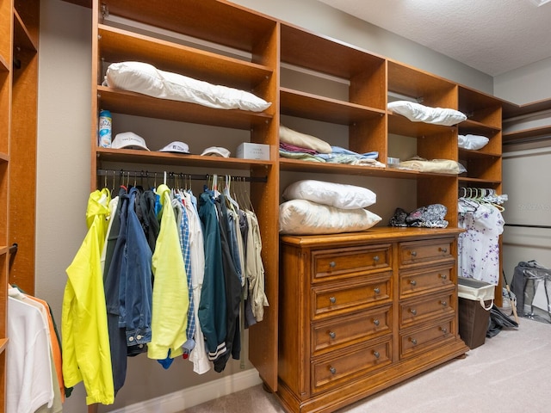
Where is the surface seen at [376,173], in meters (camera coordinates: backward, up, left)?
(-2.18, 0.26, -0.79)

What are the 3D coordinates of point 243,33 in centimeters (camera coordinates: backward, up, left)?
(-168, 104, 19)

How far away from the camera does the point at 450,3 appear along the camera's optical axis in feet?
7.02

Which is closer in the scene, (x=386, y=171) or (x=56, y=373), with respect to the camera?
(x=56, y=373)

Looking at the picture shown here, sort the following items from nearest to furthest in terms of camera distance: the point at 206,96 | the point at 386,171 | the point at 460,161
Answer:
the point at 206,96
the point at 386,171
the point at 460,161

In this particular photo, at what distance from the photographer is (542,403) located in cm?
166

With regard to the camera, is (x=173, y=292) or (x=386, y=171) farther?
(x=386, y=171)

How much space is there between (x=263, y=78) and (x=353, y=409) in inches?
79.5

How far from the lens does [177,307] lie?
4.09 ft

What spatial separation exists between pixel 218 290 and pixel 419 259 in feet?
4.73

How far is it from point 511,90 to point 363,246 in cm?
316

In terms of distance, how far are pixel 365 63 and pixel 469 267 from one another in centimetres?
229

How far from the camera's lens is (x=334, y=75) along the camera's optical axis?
222cm

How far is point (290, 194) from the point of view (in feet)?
5.98

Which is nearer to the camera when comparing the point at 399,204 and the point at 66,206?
the point at 66,206

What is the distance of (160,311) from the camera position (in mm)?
1229

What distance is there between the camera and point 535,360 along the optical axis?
2113mm

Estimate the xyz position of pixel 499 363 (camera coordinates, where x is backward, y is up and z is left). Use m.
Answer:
(-2.08, -1.17, -1.67)

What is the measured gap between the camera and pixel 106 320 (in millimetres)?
1150

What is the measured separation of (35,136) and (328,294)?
1.71 metres

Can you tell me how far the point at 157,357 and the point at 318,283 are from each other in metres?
0.86

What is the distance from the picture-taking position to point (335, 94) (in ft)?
7.36

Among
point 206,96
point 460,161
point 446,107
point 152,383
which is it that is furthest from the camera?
point 460,161
